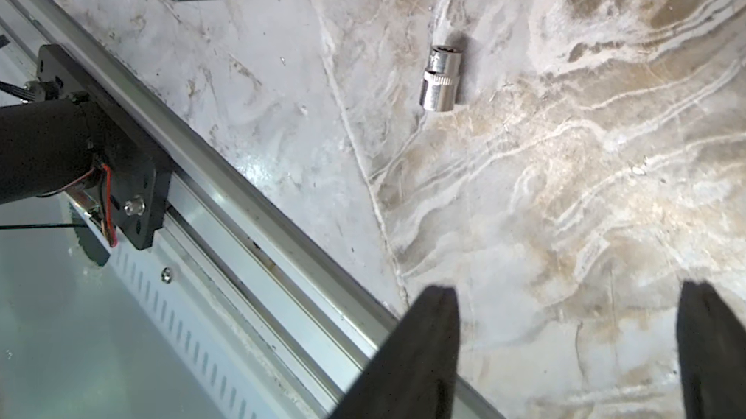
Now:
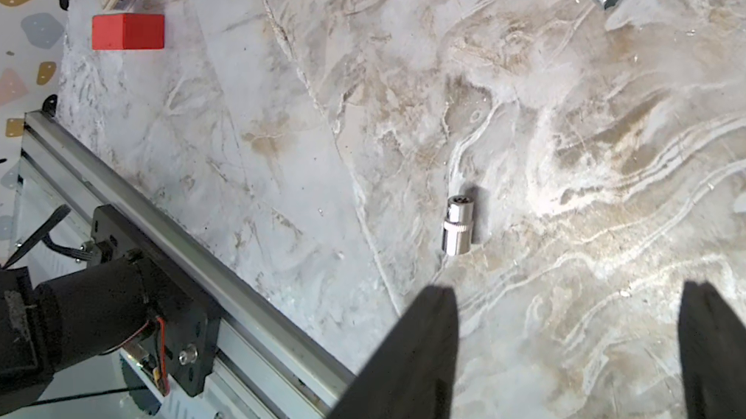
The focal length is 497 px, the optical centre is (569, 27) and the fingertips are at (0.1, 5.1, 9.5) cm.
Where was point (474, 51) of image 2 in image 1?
out of view
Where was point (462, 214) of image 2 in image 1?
[447, 65]
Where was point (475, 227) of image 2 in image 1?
[461, 85]
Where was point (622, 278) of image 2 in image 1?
[637, 152]
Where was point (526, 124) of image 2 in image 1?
out of view
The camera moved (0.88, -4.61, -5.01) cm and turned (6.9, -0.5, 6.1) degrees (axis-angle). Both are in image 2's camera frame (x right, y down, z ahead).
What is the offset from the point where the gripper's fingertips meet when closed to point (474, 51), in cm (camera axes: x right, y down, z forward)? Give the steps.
Match in image 1: out of view, so can't triangulate
Estimated depth: about 27.9 cm
Right of the camera: about -5.4 cm
Down from the camera: about 1.2 cm
Offset = (right, down, depth) - fingertips = (-5.4, 1.2, 27.9) - (0.1, 5.1, 9.5) = (-5.5, -3.9, 18.4) cm
Would the fingertips close on that exact spot? no
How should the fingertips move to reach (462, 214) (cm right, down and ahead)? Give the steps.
Match in image 1: (447, 65)
Lens distortion: small, but non-square pixels can throw off triangulation
Estimated depth: about 26.7 cm
Right of the camera: about -5.8 cm
Down from the camera: about 9.4 cm
Offset = (right, down, depth) - fingertips = (-5.8, 9.4, 26.7) - (0.1, 5.1, 9.5) = (-5.9, 4.3, 17.2) cm
Would the fingertips close on that exact spot? no
